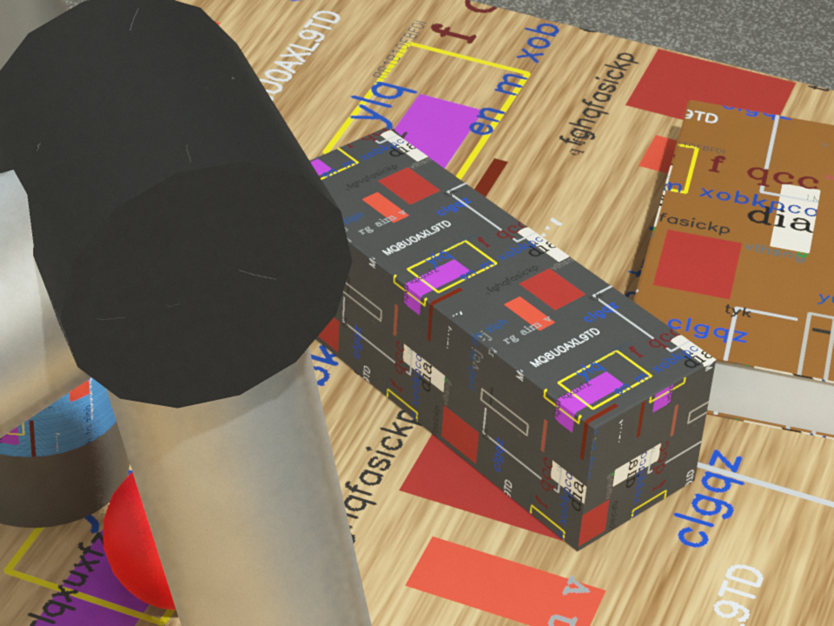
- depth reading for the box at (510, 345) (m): 0.928
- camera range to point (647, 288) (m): 1.024
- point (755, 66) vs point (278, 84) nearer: point (278, 84)
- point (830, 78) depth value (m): 2.833
